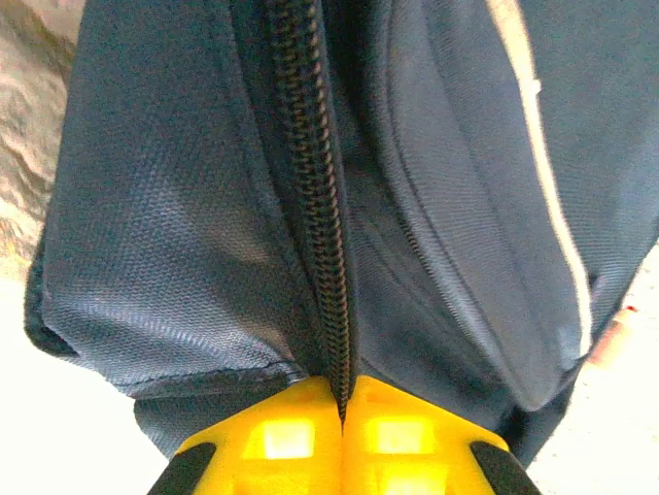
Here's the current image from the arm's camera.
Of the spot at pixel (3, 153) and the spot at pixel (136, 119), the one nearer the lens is the spot at pixel (136, 119).
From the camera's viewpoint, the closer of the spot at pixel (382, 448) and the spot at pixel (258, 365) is the spot at pixel (382, 448).
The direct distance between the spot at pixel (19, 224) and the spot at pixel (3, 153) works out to 0.02 m.
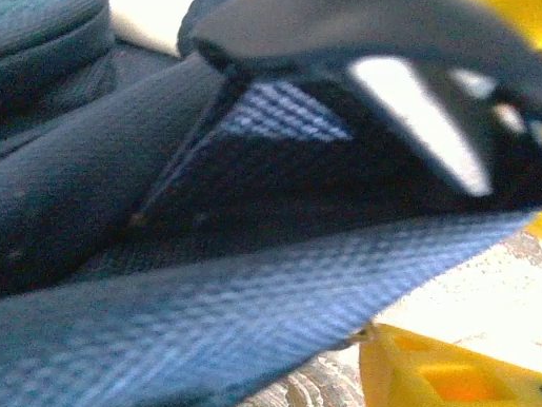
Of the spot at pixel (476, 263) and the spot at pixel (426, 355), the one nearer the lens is the spot at pixel (426, 355).
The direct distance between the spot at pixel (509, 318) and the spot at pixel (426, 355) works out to 0.13 m.
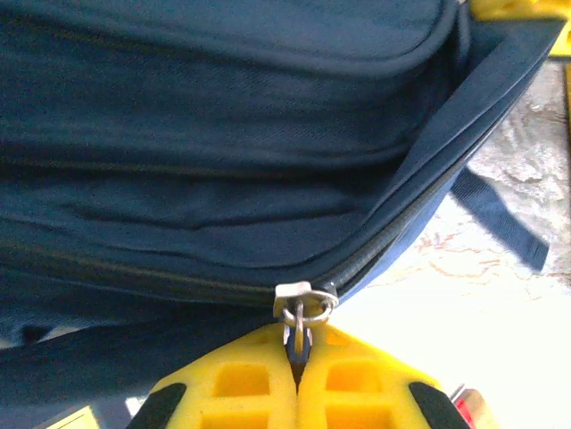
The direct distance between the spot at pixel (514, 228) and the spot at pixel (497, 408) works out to 0.12 m.
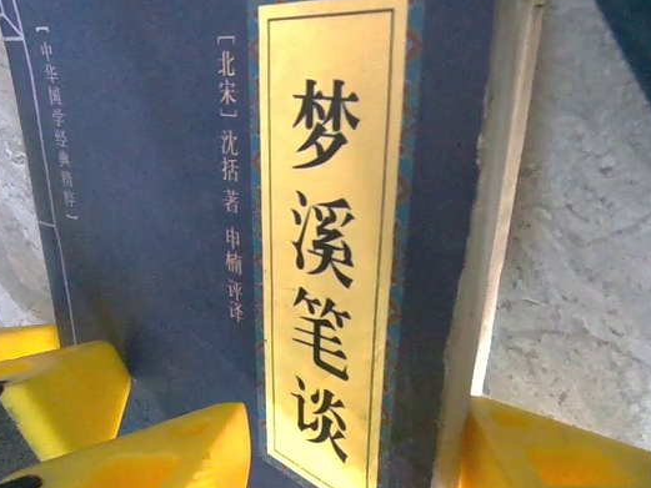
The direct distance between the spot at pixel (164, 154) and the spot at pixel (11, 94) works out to 0.07 m.
